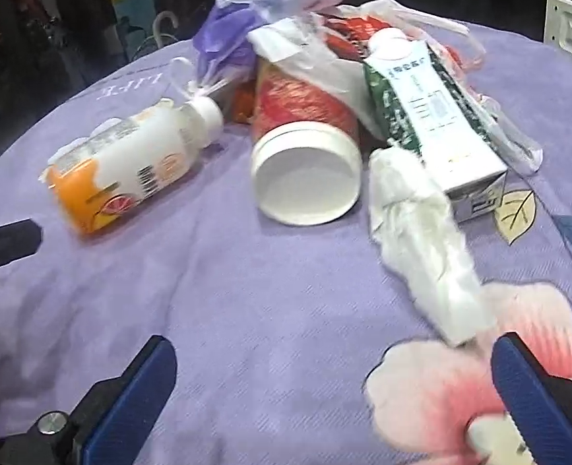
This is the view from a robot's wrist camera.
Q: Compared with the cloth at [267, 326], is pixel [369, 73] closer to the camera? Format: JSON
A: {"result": false}
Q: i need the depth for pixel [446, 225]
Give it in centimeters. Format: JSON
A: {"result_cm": 16.7}
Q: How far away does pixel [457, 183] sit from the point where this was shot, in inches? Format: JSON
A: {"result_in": 7.4}
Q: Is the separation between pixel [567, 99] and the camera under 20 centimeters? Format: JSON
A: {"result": false}
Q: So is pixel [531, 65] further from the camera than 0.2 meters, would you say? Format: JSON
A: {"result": true}
